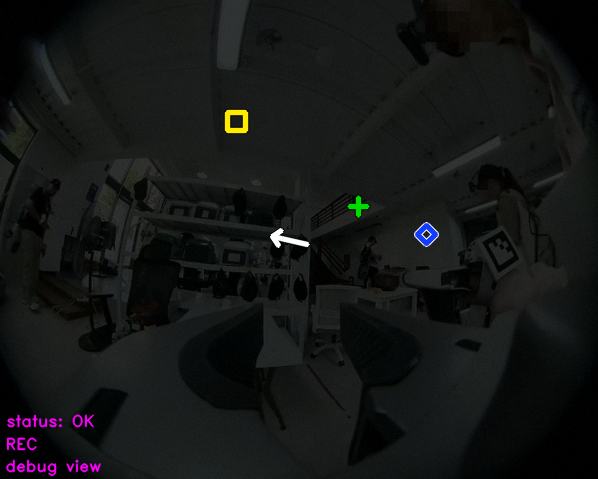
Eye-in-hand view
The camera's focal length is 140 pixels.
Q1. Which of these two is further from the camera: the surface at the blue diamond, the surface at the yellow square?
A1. The surface at the blue diamond

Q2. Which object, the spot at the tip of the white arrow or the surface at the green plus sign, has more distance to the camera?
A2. The surface at the green plus sign

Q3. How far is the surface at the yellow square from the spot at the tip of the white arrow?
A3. Roughly 5.6 feet

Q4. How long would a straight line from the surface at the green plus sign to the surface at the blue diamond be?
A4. Roughly 7.5 feet

